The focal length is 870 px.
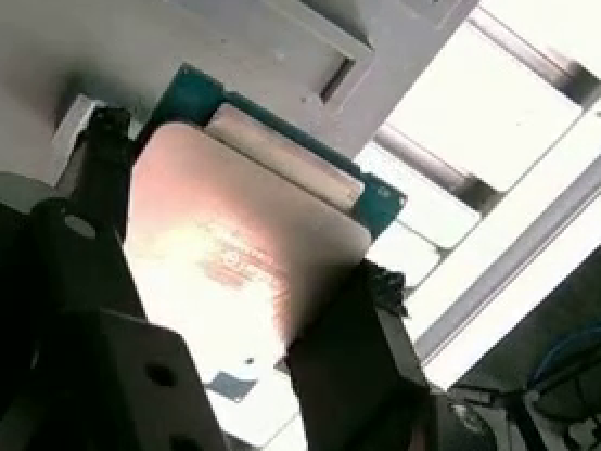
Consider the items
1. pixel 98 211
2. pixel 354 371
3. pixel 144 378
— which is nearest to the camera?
pixel 144 378

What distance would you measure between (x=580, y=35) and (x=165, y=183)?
0.15m

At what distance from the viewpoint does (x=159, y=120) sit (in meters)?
0.14

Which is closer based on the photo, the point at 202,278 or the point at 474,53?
the point at 202,278

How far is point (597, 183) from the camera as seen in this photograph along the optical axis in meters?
0.27

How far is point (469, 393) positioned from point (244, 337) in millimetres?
1173

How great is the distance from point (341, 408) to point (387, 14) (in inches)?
4.77

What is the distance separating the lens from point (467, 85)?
247mm

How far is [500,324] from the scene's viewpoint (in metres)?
0.29

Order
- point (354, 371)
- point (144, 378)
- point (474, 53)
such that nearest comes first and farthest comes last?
point (144, 378)
point (354, 371)
point (474, 53)

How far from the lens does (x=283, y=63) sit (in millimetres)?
223

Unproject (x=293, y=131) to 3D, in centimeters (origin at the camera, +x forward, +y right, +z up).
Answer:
(14.2, -0.1, 1.5)

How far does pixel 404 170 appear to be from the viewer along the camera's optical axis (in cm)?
25.7

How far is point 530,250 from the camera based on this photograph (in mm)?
277

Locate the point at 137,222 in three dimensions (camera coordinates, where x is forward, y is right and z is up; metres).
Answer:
(0.140, -0.027, 0.001)

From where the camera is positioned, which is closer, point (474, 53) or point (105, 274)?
point (105, 274)

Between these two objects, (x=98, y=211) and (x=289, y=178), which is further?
(x=289, y=178)

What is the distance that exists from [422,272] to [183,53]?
10.3 centimetres

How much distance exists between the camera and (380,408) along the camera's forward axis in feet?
0.43

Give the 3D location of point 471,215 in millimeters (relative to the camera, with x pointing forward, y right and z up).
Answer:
(267, 50, 2)

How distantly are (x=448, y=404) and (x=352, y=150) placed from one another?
0.421 ft

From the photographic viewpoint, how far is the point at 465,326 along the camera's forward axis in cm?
28.7
